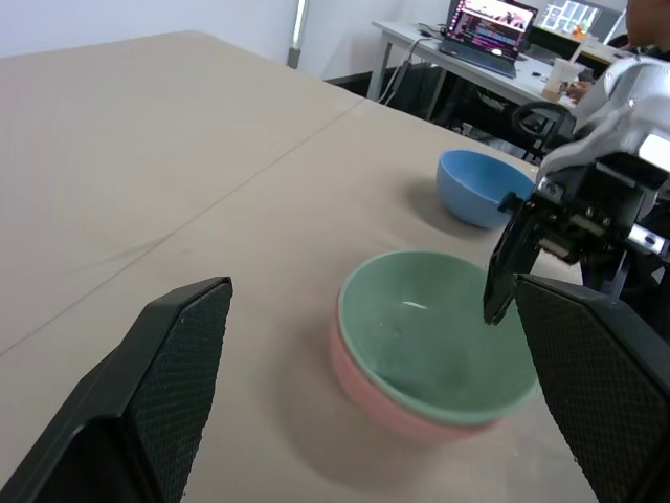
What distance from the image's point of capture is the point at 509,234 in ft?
0.802

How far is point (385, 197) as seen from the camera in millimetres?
509

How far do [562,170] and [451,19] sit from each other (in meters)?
1.378

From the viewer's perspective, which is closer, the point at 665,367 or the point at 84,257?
the point at 665,367

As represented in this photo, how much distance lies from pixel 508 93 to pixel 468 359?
110.0cm

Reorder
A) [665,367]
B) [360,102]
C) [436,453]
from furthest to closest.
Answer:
[360,102], [436,453], [665,367]

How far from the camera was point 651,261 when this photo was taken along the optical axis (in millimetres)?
211

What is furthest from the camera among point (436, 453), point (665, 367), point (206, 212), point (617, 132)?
point (206, 212)

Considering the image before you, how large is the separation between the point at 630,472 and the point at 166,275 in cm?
32.4

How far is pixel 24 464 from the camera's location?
0.171ft

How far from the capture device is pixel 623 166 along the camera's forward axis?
0.665 feet

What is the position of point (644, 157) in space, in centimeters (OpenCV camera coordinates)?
(14.5, -4.5, 19.0)

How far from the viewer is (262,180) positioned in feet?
1.556

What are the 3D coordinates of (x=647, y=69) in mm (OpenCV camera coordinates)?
(181, -107, 236)

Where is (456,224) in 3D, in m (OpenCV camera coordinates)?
(0.147, -0.035, 0.497)

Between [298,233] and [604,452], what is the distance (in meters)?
0.360

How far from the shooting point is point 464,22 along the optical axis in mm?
1359

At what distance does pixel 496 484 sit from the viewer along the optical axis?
26.1 centimetres

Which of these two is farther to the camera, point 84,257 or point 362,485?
point 84,257

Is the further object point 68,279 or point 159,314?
point 68,279

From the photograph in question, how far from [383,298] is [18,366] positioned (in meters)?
0.240

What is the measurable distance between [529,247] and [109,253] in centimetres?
31.2

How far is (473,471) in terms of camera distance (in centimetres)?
26.3
